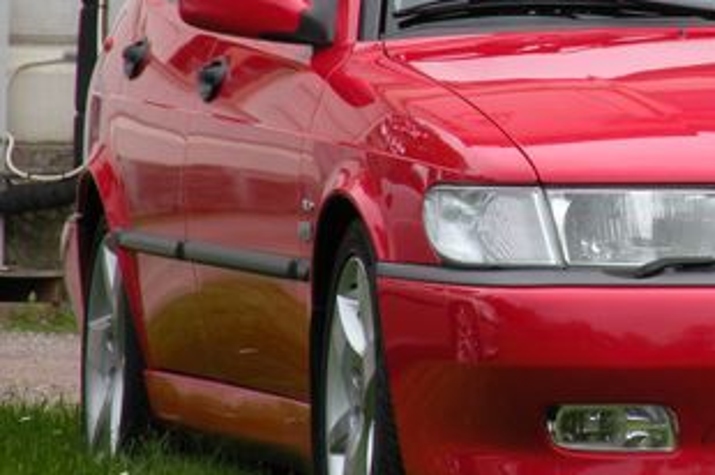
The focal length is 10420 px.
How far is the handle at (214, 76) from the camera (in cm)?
1863.7
